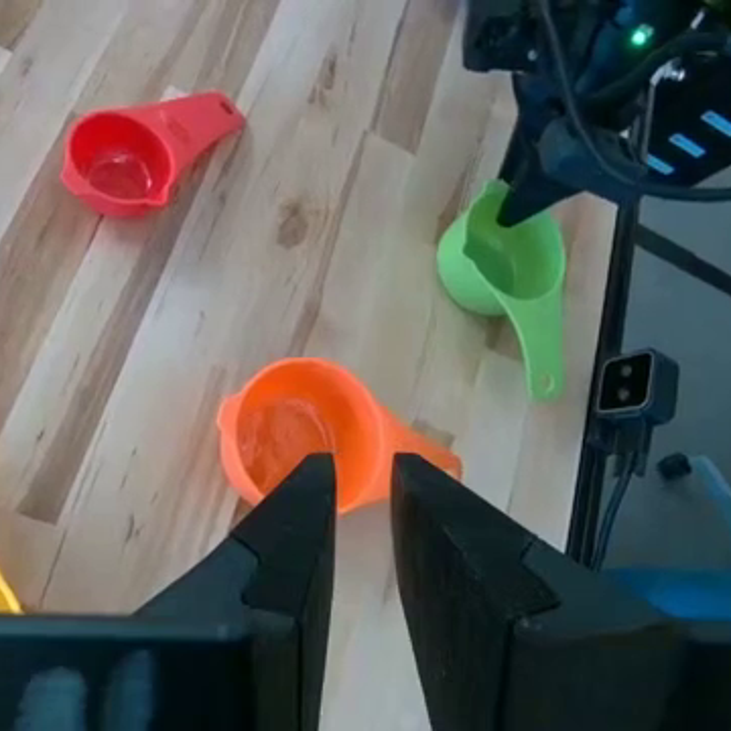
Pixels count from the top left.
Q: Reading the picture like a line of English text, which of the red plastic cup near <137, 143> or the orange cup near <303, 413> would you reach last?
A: the orange cup
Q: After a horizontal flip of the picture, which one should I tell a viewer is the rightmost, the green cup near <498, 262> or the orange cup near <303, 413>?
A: the orange cup
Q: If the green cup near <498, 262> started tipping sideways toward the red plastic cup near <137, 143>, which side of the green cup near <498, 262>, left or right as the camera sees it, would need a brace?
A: left
